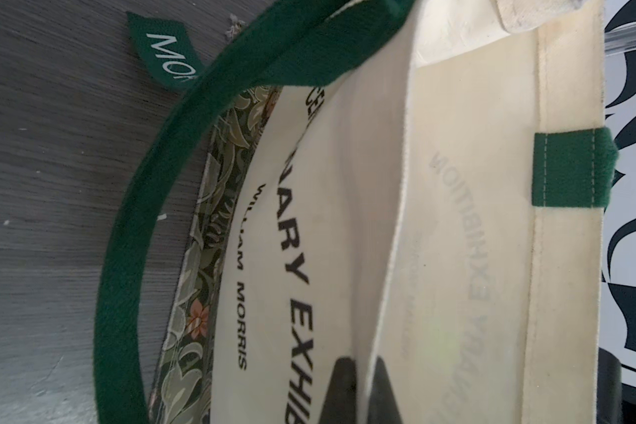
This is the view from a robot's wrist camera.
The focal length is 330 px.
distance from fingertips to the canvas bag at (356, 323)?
about 2.2 cm
